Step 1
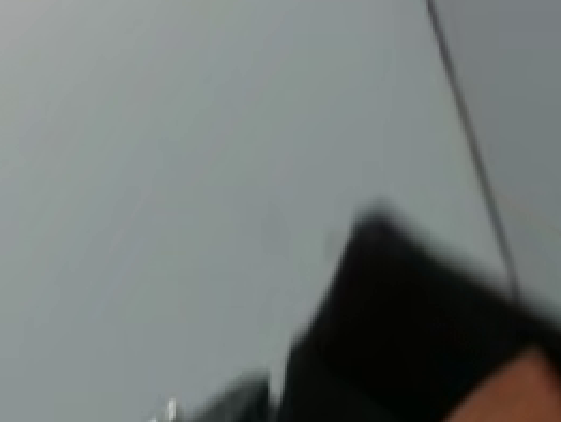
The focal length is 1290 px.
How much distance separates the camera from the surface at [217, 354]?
81.0 cm

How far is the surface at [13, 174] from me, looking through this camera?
80.1 cm

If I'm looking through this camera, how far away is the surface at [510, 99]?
83.6 cm

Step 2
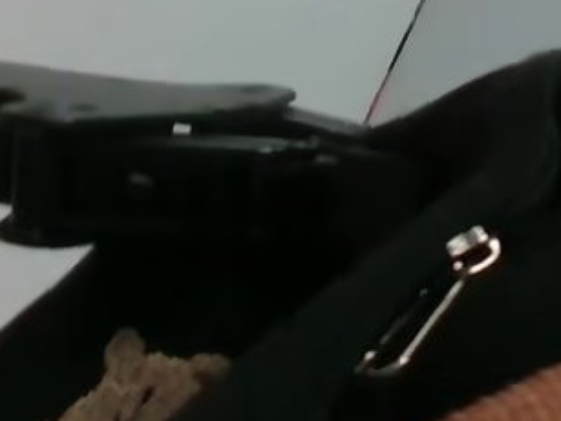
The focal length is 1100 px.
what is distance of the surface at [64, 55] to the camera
72.9 cm

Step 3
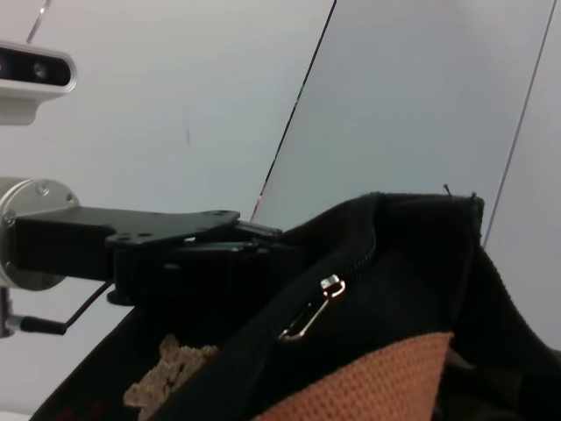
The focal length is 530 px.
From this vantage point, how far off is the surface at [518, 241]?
57.4 cm

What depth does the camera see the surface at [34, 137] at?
65.7 cm

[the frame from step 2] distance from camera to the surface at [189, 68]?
76.1 cm

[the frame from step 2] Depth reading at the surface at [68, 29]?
72.7 cm

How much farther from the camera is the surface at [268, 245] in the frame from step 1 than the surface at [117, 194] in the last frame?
11.1 cm

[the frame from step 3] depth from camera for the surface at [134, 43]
70.1 cm

